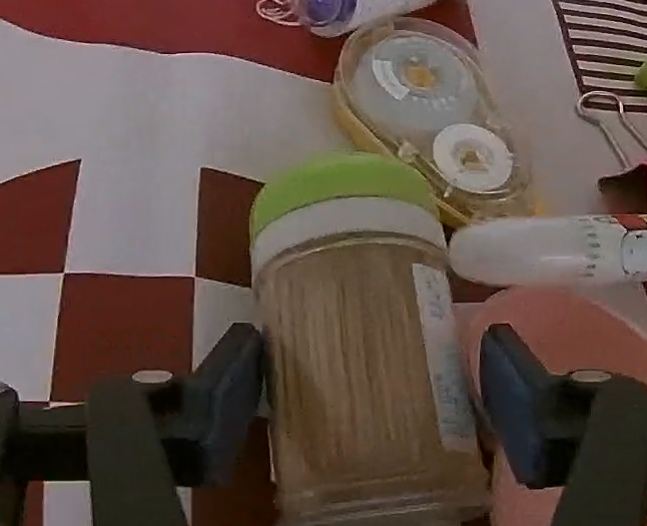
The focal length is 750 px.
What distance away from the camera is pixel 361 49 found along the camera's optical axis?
22.2 centimetres

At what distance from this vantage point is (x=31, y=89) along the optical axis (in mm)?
208

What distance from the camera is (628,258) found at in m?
0.179

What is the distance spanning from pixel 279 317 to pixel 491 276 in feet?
0.178

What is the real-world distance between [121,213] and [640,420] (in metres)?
0.141

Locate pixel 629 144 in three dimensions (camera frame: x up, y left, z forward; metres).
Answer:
(0.039, -0.105, 0.242)

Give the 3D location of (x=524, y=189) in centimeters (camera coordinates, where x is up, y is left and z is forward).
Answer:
(2.1, -5.9, 21.3)

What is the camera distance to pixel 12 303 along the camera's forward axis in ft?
0.574

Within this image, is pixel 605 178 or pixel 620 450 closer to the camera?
pixel 620 450

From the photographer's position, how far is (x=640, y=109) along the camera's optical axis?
9.89 inches

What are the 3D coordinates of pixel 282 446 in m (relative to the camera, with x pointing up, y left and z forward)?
(-0.037, 0.008, 0.146)

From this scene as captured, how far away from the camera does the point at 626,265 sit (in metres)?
0.179

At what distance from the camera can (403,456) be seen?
0.449ft

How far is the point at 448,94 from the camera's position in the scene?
221 mm

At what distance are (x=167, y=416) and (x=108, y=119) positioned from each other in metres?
0.122

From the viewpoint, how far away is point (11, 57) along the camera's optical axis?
0.212 meters

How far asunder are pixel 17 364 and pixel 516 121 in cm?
16.9

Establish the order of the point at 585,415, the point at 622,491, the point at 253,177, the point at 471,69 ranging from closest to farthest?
the point at 622,491, the point at 585,415, the point at 253,177, the point at 471,69

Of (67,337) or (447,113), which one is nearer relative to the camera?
(67,337)

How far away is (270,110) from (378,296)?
0.286ft

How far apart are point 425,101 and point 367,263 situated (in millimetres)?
81

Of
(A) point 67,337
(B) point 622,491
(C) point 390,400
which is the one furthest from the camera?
(A) point 67,337

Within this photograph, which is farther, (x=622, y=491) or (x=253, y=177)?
(x=253, y=177)
